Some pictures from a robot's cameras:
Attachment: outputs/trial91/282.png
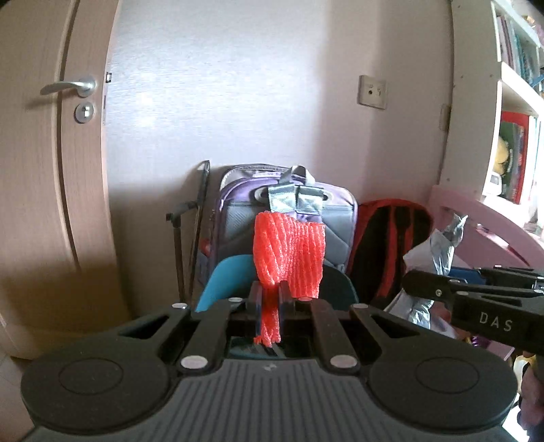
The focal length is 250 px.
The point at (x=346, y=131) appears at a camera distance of 61.0 cm.
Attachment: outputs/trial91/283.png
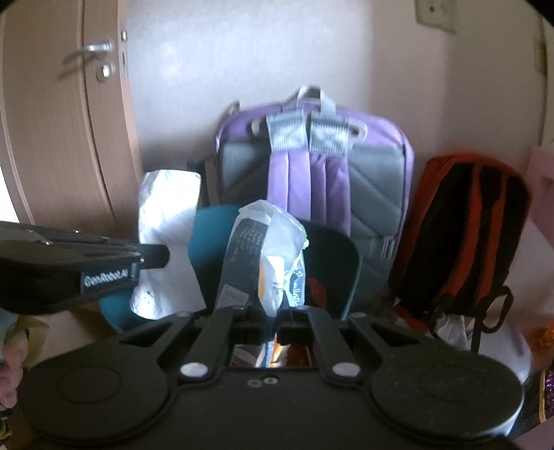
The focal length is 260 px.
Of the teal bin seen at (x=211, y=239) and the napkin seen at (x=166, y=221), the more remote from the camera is the teal bin.
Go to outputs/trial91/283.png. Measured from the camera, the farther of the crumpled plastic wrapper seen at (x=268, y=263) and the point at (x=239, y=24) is the point at (x=239, y=24).
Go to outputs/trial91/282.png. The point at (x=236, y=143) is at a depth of 60.8 cm.
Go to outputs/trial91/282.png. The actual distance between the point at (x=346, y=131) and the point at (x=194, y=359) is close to 65.8 cm.
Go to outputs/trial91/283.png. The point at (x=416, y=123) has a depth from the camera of 41.0 cm.
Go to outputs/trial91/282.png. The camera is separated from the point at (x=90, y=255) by 57.4 cm.
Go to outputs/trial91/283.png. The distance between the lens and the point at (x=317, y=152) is 31.3 cm.
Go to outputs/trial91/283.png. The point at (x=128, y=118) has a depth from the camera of 49.7 cm.
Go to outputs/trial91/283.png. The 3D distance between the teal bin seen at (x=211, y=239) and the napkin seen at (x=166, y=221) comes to 16.5 cm.
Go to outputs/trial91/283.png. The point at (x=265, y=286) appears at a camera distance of 11.6 cm.
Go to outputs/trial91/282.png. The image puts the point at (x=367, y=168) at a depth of 64.9 cm.
